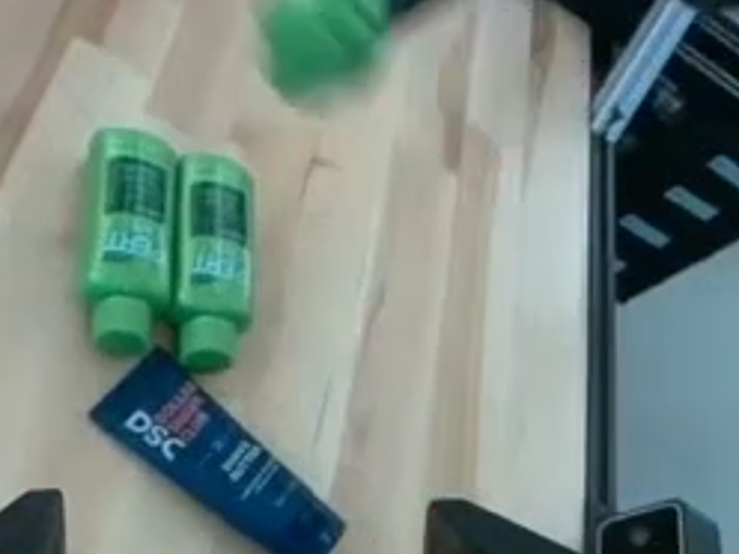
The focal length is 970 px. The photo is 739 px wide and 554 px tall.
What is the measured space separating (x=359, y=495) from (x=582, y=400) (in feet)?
0.559

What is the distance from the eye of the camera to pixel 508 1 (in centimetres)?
70.2

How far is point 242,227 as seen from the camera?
16.33 inches

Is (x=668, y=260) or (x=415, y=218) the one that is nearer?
(x=415, y=218)

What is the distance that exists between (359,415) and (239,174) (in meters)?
0.119

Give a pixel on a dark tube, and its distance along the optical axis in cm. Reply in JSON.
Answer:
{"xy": [216, 466], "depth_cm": 35.7}

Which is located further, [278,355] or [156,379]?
[278,355]

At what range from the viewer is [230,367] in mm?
404

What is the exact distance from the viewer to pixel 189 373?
1.260 feet

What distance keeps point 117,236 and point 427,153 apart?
235 millimetres

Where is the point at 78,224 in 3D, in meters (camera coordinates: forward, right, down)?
(0.392, -0.121, -0.022)

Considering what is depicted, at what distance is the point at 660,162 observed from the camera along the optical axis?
2.759 feet

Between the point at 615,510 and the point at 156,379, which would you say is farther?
the point at 615,510

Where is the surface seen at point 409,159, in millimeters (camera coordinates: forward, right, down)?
(551, 19, -63)

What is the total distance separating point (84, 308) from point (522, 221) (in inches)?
11.46

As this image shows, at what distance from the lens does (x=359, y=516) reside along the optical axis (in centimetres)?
40.7

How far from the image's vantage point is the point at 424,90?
59.0 cm

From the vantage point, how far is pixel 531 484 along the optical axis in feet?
1.579
